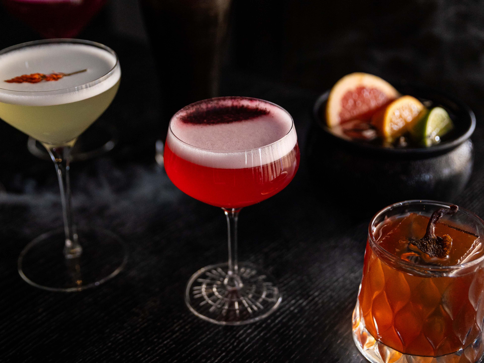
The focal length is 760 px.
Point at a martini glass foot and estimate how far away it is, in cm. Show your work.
Location: (76, 269)
Opposite edges: (18, 267), (126, 253)
Size in pixels = sqrt((126 - 18)**2 + (267 - 253)**2) = 109 px
Actual size ~ 8.6 cm
Distance from the camera = focal length * actual size / size in pixels = 760 * 8.6 / 109 = 60.0 cm
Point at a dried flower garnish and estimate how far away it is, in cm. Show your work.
Location: (40, 77)
Opposite edges: (4, 81), (87, 69)
Size in pixels = sqrt((87 - 4)**2 + (81 - 69)**2) = 84 px
Actual size ~ 6.1 cm
Distance from the camera = focal length * actual size / size in pixels = 760 * 6.1 / 84 = 55.2 cm
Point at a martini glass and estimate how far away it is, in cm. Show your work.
Location: (232, 182)
Opposite edges: (232, 97), (232, 323)
Size in pixels = 323 - 97 = 226 px
Actual size ~ 15.7 cm
Distance from the camera = focal length * actual size / size in pixels = 760 * 15.7 / 226 = 52.8 cm
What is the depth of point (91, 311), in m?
0.544
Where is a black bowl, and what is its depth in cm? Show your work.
Location: (392, 163)
Opposite edges: (309, 167), (472, 151)
Size in pixels = sqrt((472 - 309)**2 + (167 - 151)**2) = 164 px
Actual size ~ 12.9 cm
Distance from the camera = focal length * actual size / size in pixels = 760 * 12.9 / 164 = 59.8 cm
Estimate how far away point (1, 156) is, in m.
0.716
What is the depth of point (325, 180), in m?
0.622
